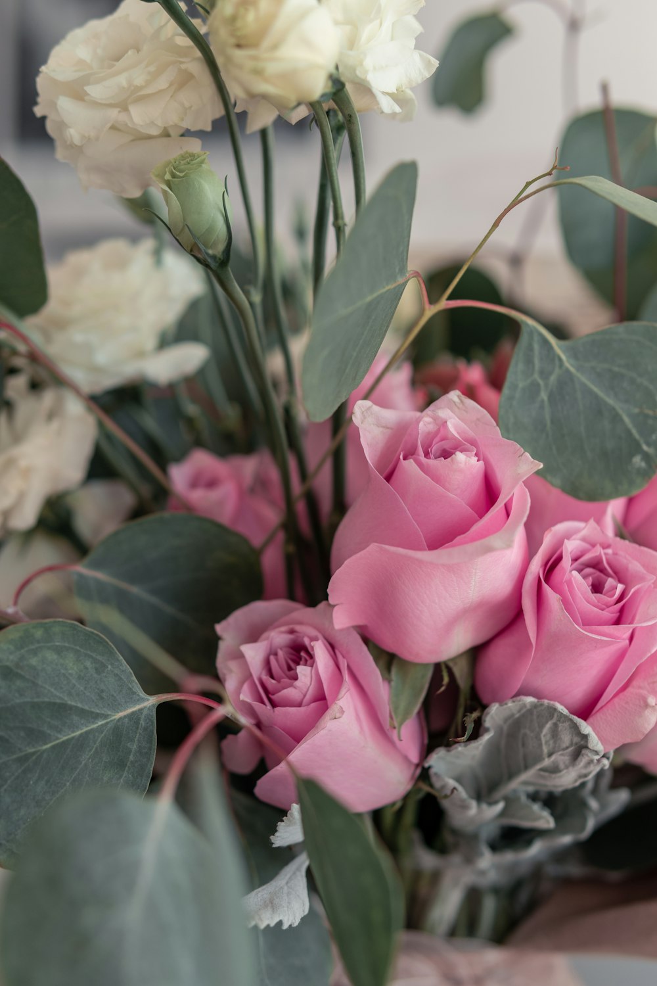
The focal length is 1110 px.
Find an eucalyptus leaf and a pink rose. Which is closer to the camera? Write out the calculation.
Eucalyptus leaf: at (361, 296), depth: about 22.8 cm
Pink rose: at (433, 532), depth: about 25.4 cm
Depths: 22.8 < 25.4
Answer: eucalyptus leaf
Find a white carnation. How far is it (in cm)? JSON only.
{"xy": [118, 315], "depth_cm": 35.4}
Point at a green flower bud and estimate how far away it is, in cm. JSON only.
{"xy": [194, 201], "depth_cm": 23.9}
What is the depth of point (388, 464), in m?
0.26
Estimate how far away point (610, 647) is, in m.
0.25
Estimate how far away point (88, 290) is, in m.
0.35
